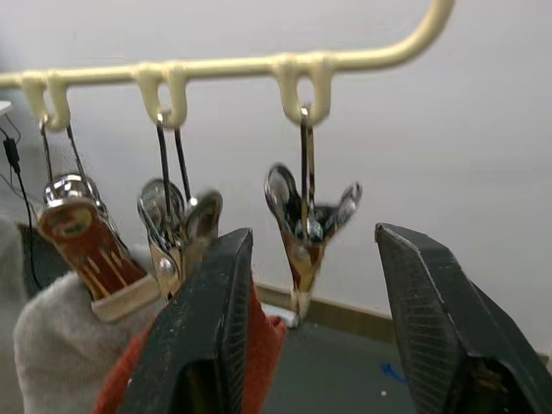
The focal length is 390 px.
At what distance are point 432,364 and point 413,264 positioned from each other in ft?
0.065

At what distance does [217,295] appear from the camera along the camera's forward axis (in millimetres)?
71

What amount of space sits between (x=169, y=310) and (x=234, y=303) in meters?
0.012

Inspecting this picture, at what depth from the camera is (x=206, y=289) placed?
0.241ft

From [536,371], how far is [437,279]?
20 millimetres

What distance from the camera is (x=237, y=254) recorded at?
0.084 metres

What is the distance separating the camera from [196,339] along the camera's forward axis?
6.3cm

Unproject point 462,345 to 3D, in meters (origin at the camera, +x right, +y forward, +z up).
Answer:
(0.029, 0.061, -0.022)

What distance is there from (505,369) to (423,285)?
0.79 inches

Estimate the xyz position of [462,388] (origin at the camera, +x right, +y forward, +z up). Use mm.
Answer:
(31, 64, -30)

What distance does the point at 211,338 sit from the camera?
63mm

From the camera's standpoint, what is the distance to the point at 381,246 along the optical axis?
10.6 cm

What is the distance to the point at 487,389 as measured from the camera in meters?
0.061

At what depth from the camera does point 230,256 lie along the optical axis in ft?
0.270

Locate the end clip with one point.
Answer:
[304, 223]
